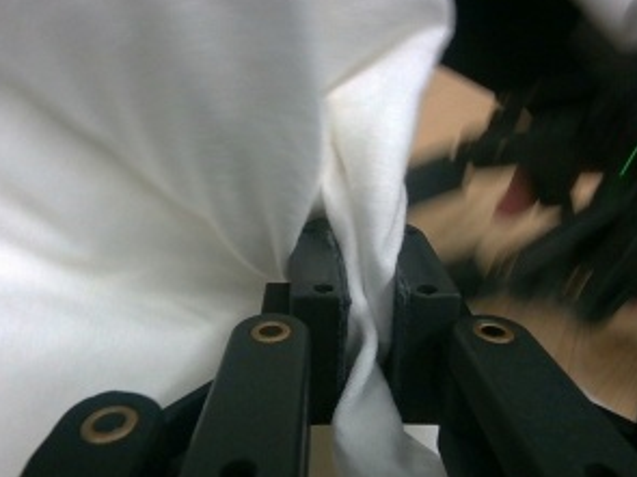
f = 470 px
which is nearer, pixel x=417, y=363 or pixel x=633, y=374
pixel x=417, y=363

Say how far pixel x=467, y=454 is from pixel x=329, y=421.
2.5 centimeters

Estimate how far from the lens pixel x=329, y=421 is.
8.5 centimeters

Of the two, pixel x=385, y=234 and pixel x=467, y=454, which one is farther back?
pixel x=385, y=234

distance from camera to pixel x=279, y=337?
7.2 centimeters

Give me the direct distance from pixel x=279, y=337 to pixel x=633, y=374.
22.7 centimeters

